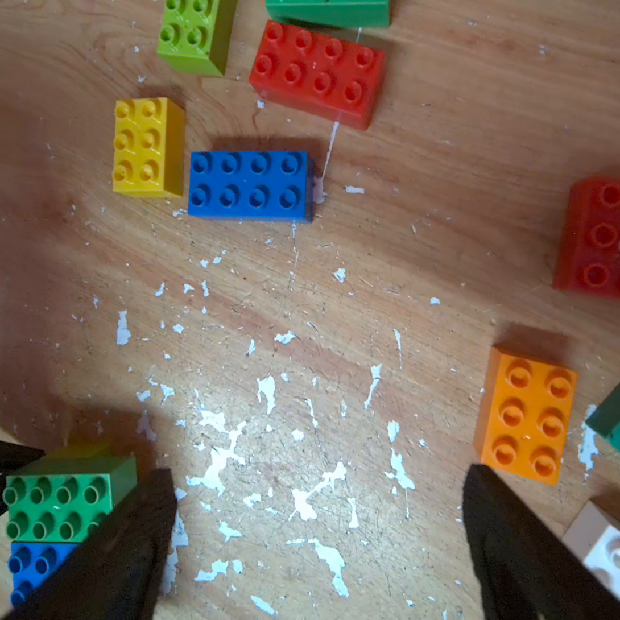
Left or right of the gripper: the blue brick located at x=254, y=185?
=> left
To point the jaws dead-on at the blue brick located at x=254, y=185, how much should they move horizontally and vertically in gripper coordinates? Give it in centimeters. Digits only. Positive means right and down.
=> -3.6, -3.7
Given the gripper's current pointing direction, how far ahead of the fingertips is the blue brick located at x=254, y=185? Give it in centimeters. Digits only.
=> 13.2
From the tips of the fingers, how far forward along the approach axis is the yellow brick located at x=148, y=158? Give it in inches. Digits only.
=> 6.0
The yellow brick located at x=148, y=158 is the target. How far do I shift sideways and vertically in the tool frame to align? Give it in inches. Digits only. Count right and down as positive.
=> -3.9, -1.8
